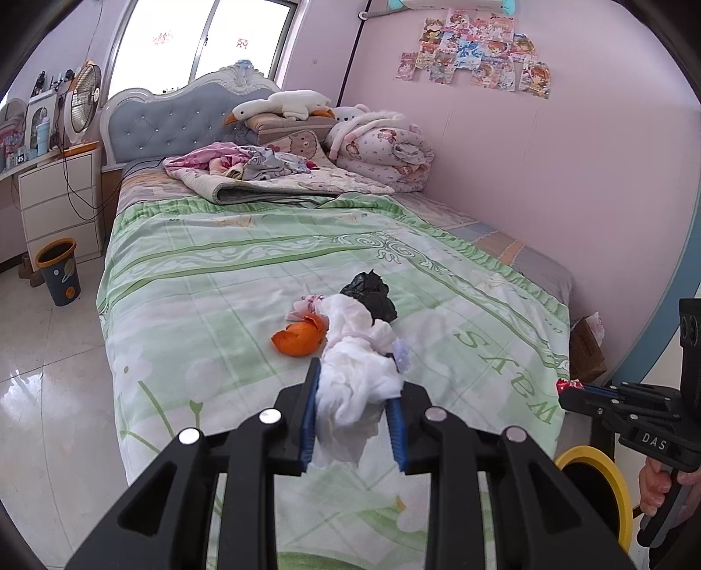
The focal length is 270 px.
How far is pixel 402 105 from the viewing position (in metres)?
1.715

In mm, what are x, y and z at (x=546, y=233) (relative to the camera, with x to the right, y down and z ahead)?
(1194, -400, 1289)

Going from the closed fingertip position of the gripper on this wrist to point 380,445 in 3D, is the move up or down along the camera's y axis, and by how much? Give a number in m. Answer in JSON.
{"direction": "down", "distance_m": 0.100}

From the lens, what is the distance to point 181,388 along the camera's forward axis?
0.211 meters

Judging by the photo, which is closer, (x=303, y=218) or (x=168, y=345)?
(x=168, y=345)

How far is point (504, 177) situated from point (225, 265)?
1688mm

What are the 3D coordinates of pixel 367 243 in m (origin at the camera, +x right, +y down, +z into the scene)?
(0.041, -0.140, 0.664)

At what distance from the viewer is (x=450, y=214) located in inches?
57.06

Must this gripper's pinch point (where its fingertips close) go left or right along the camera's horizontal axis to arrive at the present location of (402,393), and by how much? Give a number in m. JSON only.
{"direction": "right", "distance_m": 0.019}

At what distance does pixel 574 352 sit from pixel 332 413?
61.72 inches

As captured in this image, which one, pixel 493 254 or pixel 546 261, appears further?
pixel 546 261

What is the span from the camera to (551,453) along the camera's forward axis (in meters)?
0.242

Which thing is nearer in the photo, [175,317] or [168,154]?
[175,317]

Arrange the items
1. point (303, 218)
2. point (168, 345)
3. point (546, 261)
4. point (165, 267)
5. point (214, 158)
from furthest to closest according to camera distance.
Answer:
point (546, 261) > point (214, 158) > point (303, 218) > point (165, 267) > point (168, 345)

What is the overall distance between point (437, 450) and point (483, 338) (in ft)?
1.349

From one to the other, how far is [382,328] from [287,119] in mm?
1808

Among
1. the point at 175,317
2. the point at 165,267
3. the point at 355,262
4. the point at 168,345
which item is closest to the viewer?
the point at 168,345

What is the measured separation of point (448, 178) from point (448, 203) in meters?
0.182

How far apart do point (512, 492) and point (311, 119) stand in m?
1.966

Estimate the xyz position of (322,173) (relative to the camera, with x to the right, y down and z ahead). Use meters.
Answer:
(-0.140, -0.608, 1.206)

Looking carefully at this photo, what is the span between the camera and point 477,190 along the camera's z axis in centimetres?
155.0

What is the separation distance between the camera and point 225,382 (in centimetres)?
23.6

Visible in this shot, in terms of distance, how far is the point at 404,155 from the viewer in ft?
4.605

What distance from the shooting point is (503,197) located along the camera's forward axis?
56.46 inches

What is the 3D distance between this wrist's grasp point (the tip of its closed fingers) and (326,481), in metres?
0.126

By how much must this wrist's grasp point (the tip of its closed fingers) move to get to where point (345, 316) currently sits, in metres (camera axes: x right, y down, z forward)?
(-0.003, -0.026, 0.001)

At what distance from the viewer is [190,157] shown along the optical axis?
0.911 metres
